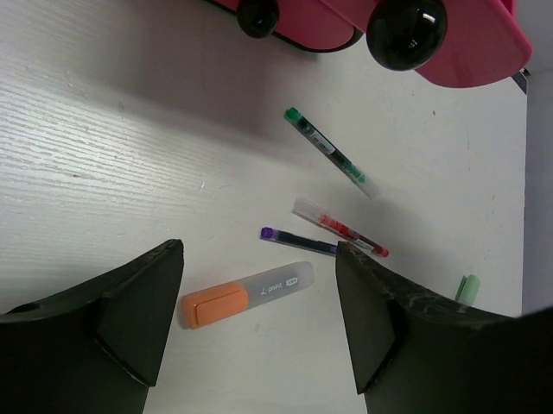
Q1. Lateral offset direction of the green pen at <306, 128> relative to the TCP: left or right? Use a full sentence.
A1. Relative to my fingers, the green pen at <306, 128> is on my right.

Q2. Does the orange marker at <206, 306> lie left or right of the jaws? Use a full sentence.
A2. To bring the tool in line with the orange marker at <206, 306>, nudge it left.

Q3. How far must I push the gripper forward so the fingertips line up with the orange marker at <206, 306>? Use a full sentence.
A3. Only counting the approach direction, the orange marker at <206, 306> is forward of the fingertip plane by 14 millimeters.

